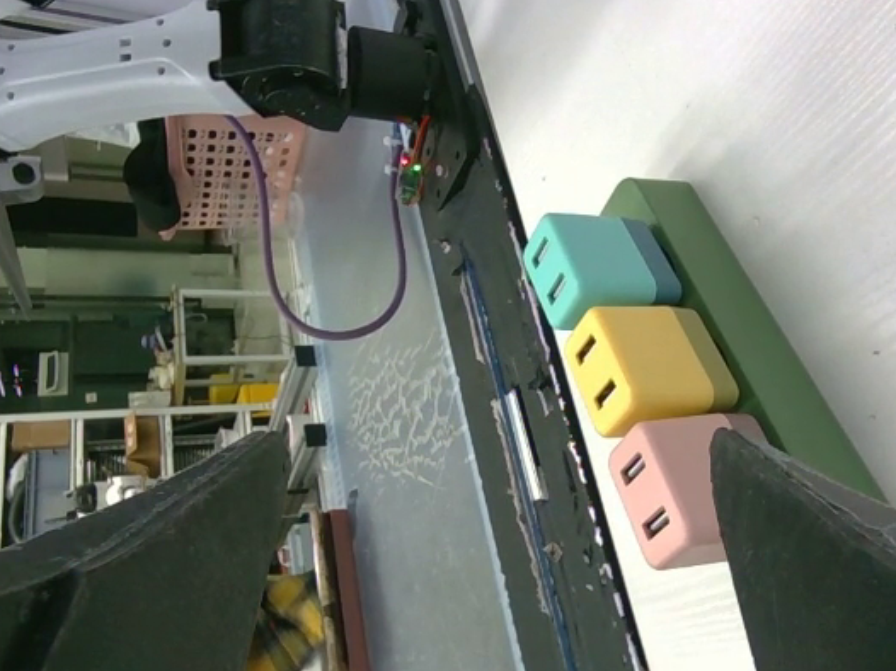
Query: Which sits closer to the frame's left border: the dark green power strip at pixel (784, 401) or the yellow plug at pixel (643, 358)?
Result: the yellow plug
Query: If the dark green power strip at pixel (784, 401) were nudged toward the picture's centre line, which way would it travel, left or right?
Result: left
